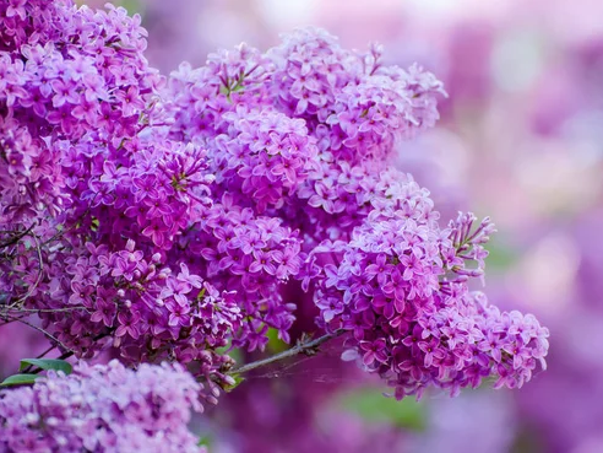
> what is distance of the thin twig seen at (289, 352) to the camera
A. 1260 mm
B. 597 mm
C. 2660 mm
B.
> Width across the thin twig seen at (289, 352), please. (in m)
0.003 m.
